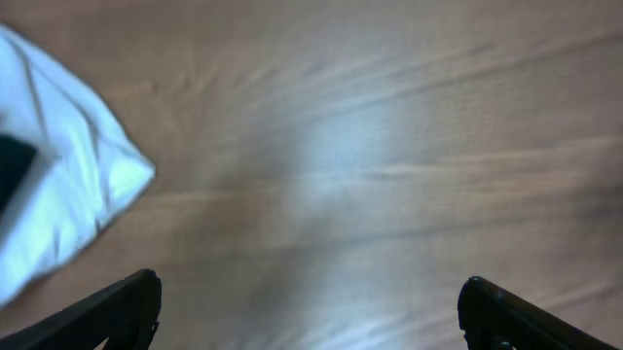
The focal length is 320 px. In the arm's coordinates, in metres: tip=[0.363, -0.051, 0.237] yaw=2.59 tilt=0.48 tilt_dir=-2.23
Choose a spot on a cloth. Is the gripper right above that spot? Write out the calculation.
Cloth: at (90, 175)
Where the gripper would land: (298, 213)
Error right in the image: about -0.190 m
Error up in the image: about 0.037 m
Image right, in the arm's axes = (cos(yaw), sin(yaw)) = (cos(2.59), sin(2.59)) = (-0.852, 0.524)
Image up, in the arm's axes = (-sin(yaw), cos(yaw)) = (-0.524, -0.852)
Move = error right * image right + error up * image up = -0.190 * (-0.852, 0.524) + 0.037 * (-0.524, -0.852) = (0.142, -0.131) m
Target = tip + move = (0.363, -0.051) + (0.142, -0.131) = (0.505, -0.182) m
Length of the move = sqrt(0.142^2 + (-0.131)^2) = 0.193 m
Lined up (within 0.02 m)? 0.193 >= 0.02, so no
